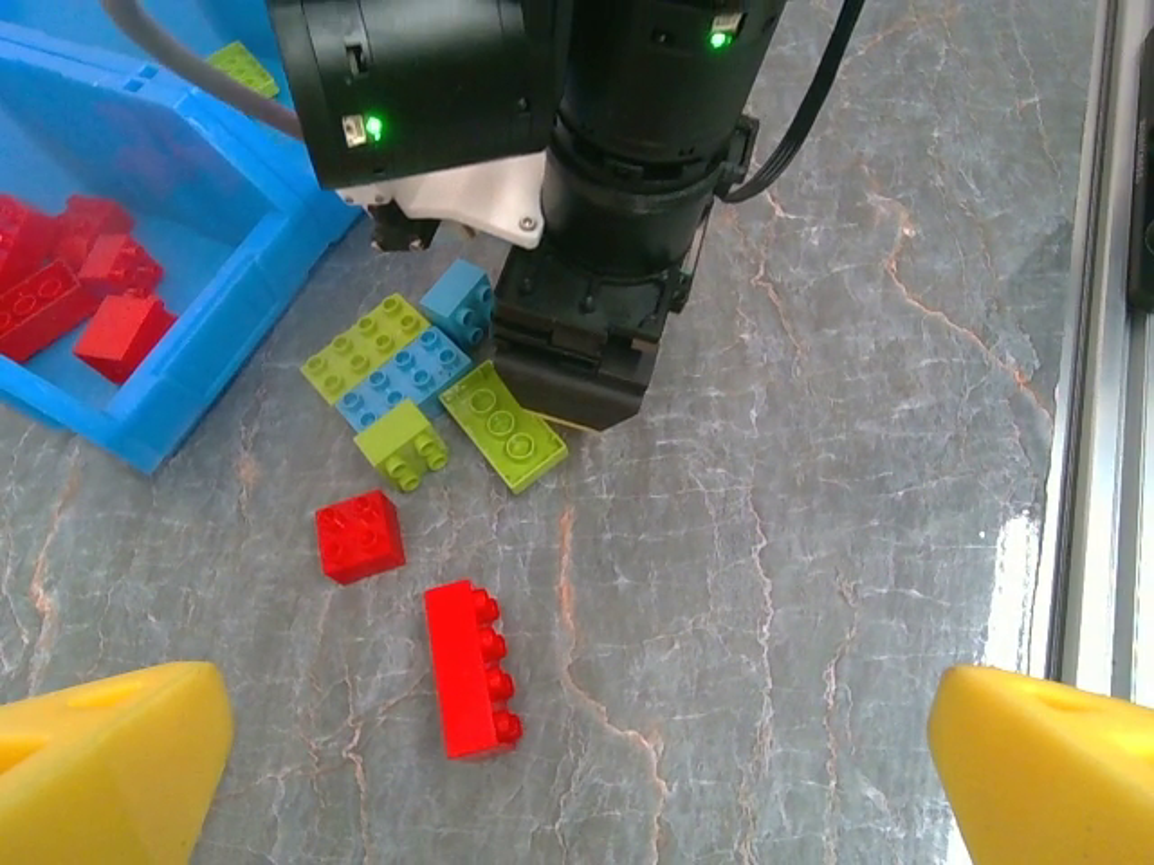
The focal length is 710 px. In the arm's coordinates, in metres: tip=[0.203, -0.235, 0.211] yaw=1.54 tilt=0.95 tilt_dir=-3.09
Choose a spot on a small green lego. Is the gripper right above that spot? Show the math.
Small green lego: at (406, 446)
Going straight down, the gripper lands at: (646, 772)
Error right in the image ~ -0.098 m
Error up in the image ~ 0.131 m
Image right, in the arm's axes = (cos(yaw), sin(yaw)) = (cos(1.54), sin(1.54)) = (0.031, 1.000)
Image up, in the arm's axes = (-sin(yaw), cos(yaw)) = (-1.000, 0.031)
Move = error right * image right + error up * image up = -0.098 * (0.031, 1.000) + 0.131 * (-1.000, 0.031) = (-0.134, -0.094) m
Goal = tip + move = (0.203, -0.235) + (-0.134, -0.094) = (0.069, -0.329) m
Length of the move = sqrt((-0.134)**2 + (-0.094)**2) = 0.164 m
Lined up (within 0.02 m)? 0.164 >= 0.02, so no
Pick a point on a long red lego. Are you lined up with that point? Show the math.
Long red lego: at (471, 673)
Going straight down, the gripper lands at: (646, 772)
Error right in the image ~ -0.062 m
Error up in the image ~ 0.033 m
Image right, in the arm's axes = (cos(yaw), sin(yaw)) = (cos(1.54), sin(1.54)) = (0.031, 1.000)
Image up, in the arm's axes = (-sin(yaw), cos(yaw)) = (-1.000, 0.031)
Move = error right * image right + error up * image up = -0.062 * (0.031, 1.000) + 0.033 * (-1.000, 0.031) = (-0.035, -0.061) m
Goal = tip + move = (0.203, -0.235) + (-0.035, -0.061) = (0.168, -0.296) m
Length of the move = sqrt((-0.035)**2 + (-0.061)**2) = 0.070 m
Lined up (within 0.02 m)? 0.070 >= 0.02, so no
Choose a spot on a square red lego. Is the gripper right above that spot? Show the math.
Square red lego: at (357, 534)
Going straight down, the gripper lands at: (646, 772)
Error right in the image ~ -0.119 m
Error up in the image ~ 0.094 m
Image right, in the arm's axes = (cos(yaw), sin(yaw)) = (cos(1.54), sin(1.54)) = (0.031, 1.000)
Image up, in the arm's axes = (-sin(yaw), cos(yaw)) = (-1.000, 0.031)
Move = error right * image right + error up * image up = -0.119 * (0.031, 1.000) + 0.094 * (-1.000, 0.031) = (-0.098, -0.116) m
Goal = tip + move = (0.203, -0.235) + (-0.098, -0.116) = (0.105, -0.351) m
Length of the move = sqrt((-0.098)**2 + (-0.116)**2) = 0.152 m
Lined up (within 0.02 m)? 0.152 >= 0.02, so no
